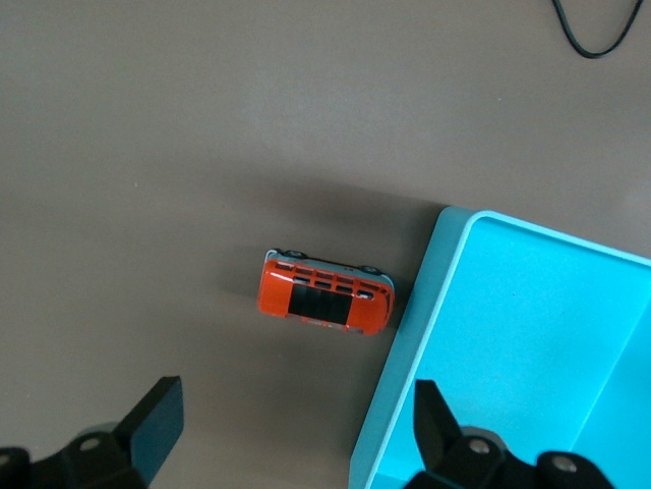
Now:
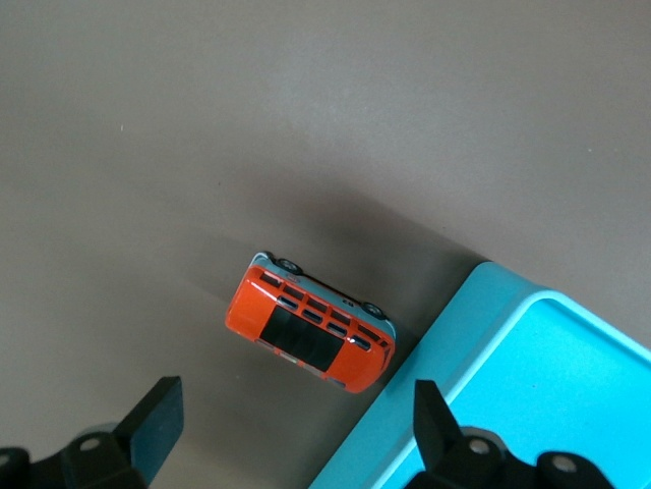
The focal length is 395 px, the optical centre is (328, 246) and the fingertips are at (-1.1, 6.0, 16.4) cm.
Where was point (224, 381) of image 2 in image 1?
[270, 361]
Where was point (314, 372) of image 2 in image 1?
[337, 327]
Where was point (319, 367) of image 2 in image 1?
[340, 321]
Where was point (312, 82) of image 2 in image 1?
[273, 107]
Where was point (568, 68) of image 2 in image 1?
[463, 43]
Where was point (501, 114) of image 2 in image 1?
[424, 91]
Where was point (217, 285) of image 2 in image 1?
[242, 286]
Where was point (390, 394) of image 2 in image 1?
[401, 331]
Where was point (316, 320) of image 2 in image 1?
[327, 287]
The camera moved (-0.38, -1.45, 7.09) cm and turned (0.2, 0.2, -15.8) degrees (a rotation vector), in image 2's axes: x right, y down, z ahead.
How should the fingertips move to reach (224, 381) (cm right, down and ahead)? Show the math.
Match in image 1: (270, 361)
Lens distortion: small
Corrected for the turn = (270, 361) rotated by (-0.2, -0.2, 15.8) degrees = (239, 342)
Disparity in y = 342 - 381 = -39 px
Pixels from centre = 342 - 246 = 96 px
Depth = (focal length * move down - pixels from centre * move ahead) / disparity = (395 * (-1.45) - 96 * 7.09) / (-39) = (-572.75 - 680.64) / (-39) = -1253.39 / (-39) = 32.1 cm
Right of the camera = (x - centre x) * depth / focal length = (224 - 328) * 32.1 / 395 = -8.5 cm
Down from the camera = (y - centre y) * depth / focal length = (381 - 246) * 32.1 / 395 = 11.0 cm
From the fingertips = (right, down, depth) - fingertips = (-8.5, 11.0, 32.1) - (-1.1, 6.0, 16.4) = (-7.4, 5.0, 15.7) cm
Between the fingers? no
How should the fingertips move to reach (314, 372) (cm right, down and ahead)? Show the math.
Match in image 1: (337, 327)
Lens distortion: small
Corrected for the turn = (337, 327) rotated by (-0.2, -0.2, 15.8) degrees = (313, 328)
Disparity in y = 328 - 372 = -44 px
Pixels from centre = 328 - 246 = 82 px
Depth = (focal length * move down - pixels from centre * move ahead) / disparity = (395 * (-1.45) - 82 * 7.09) / (-44) = (-572.75 - 581.38) / (-44) = -1154.13 / (-44) = 26.2 cm
Right of the camera = (x - centre x) * depth / focal length = (314 - 328) * 26.2 / 395 = -0.9 cm
Down from the camera = (y - centre y) * depth / focal length = (372 - 246) * 26.2 / 395 = 8.4 cm
From the fingertips = (right, down, depth) - fingertips = (-0.9, 8.4, 26.2) - (-1.1, 6.0, 16.4) = (0.2, 2.4, 9.8) cm
Between the fingers? no
